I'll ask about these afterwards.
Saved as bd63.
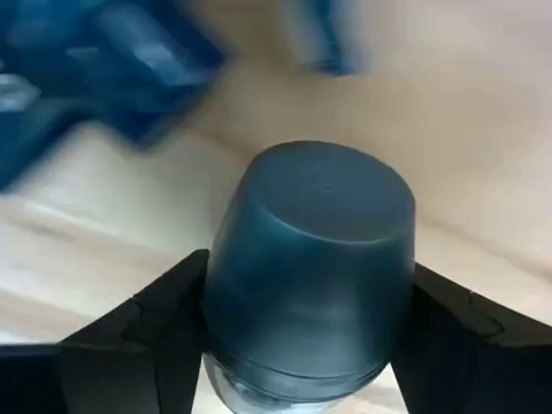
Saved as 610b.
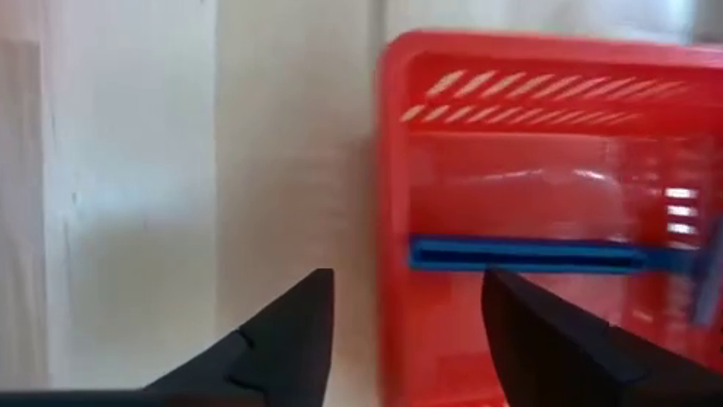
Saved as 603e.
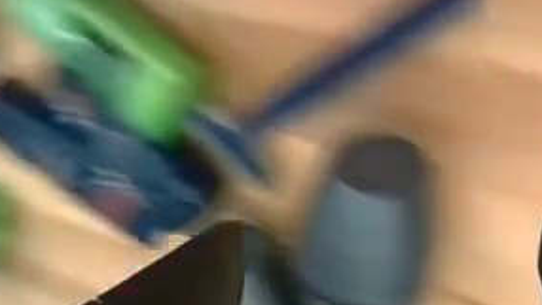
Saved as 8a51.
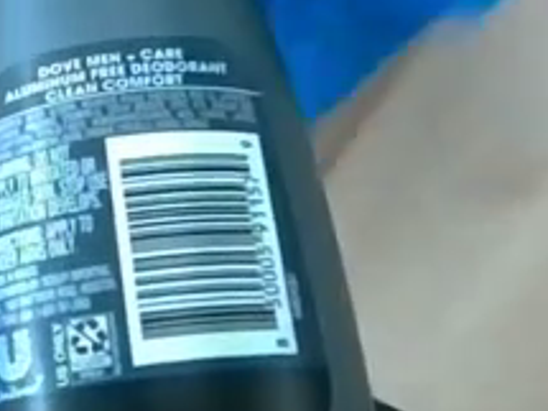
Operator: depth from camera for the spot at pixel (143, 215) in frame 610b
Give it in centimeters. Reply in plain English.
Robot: Somewhere near 13.9 cm.
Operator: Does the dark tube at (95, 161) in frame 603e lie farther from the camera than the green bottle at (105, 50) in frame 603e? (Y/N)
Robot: Y
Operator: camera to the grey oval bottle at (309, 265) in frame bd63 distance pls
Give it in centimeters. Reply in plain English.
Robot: It's roughly 6.9 cm from the lens.
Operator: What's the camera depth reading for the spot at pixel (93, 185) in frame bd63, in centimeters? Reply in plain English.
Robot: It's about 10.7 cm away.
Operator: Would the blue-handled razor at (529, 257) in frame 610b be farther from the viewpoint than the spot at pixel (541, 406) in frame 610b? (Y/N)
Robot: Y
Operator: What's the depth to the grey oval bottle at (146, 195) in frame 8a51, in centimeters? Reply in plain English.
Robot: The camera is 8.1 cm from the grey oval bottle at (146, 195) in frame 8a51.
